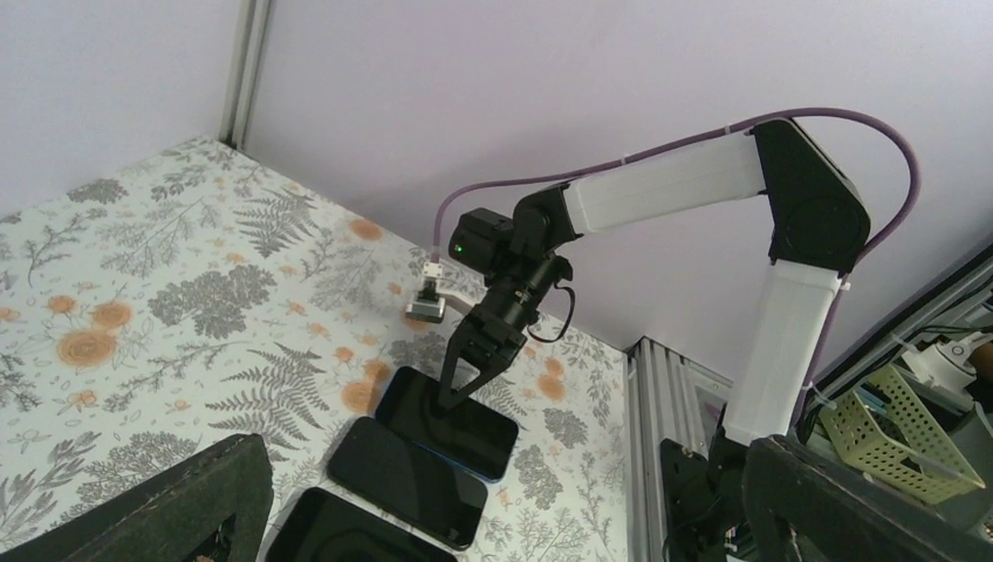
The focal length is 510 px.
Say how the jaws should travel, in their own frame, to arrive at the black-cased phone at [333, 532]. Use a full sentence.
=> Measured from the fingertips in the gripper frame, the black-cased phone at [333, 532] lies 5.4 inches to the left, 11.1 inches down and 8.1 inches forward.
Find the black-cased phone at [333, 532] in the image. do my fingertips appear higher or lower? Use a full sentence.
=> The fingertips are higher in the image.
